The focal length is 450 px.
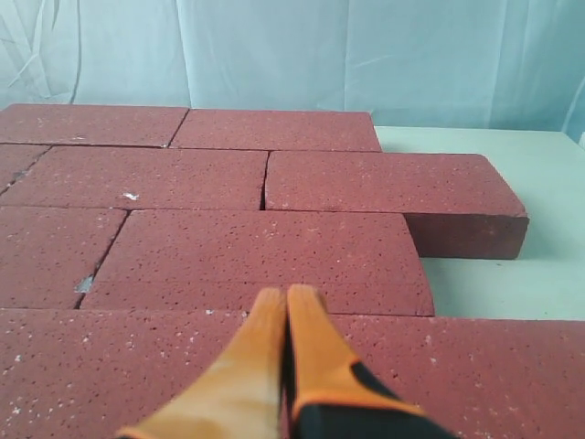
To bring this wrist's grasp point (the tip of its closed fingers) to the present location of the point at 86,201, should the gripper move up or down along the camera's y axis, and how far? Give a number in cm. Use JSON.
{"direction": "up", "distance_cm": 3.1}

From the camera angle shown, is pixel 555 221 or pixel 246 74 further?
pixel 246 74

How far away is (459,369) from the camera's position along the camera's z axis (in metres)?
0.262

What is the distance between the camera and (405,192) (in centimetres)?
42.5

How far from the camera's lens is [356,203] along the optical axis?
40.9 centimetres

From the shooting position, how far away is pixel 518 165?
58.2 cm

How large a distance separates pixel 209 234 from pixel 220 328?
0.336 ft

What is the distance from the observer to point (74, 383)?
252 millimetres

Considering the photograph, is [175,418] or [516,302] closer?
[175,418]

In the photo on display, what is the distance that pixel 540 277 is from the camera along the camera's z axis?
40.4 cm

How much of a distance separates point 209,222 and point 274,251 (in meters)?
0.067

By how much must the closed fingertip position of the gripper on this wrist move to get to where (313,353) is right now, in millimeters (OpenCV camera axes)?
(5, -4, -37)

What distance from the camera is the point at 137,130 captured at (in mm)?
538

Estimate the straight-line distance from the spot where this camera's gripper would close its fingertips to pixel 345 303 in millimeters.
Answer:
192

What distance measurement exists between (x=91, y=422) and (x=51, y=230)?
188 millimetres

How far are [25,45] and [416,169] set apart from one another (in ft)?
1.947

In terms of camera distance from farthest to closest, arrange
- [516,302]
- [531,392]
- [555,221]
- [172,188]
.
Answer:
[555,221] > [172,188] > [516,302] > [531,392]

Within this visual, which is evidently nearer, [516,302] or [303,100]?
[516,302]

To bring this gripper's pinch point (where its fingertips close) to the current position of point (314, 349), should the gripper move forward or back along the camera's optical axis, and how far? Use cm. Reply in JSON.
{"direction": "back", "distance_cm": 3.6}

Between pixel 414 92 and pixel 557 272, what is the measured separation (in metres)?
0.341

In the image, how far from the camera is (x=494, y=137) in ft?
2.144

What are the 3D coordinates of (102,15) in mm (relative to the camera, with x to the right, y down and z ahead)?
(-263, -260, 636)

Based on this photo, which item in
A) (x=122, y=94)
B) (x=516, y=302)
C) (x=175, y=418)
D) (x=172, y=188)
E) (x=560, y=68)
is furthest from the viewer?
(x=122, y=94)

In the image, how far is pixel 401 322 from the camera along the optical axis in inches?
11.45

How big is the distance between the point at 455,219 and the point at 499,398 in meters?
0.181

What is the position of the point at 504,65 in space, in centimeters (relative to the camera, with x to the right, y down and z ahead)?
(29.6, -18.8, 63.1)

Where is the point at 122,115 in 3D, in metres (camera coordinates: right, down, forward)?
(-0.215, -0.108, 0.575)
